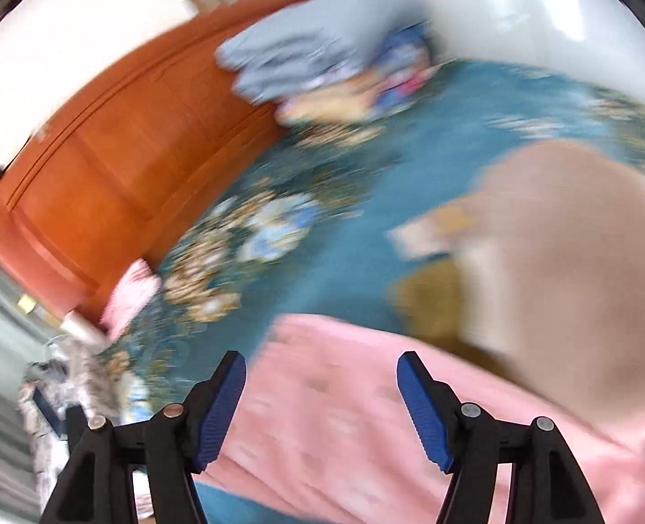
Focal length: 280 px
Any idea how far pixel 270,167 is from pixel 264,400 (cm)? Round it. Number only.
68
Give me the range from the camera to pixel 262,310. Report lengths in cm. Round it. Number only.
47
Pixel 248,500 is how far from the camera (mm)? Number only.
259
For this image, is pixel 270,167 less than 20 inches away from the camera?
No
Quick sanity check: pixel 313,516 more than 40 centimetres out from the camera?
No
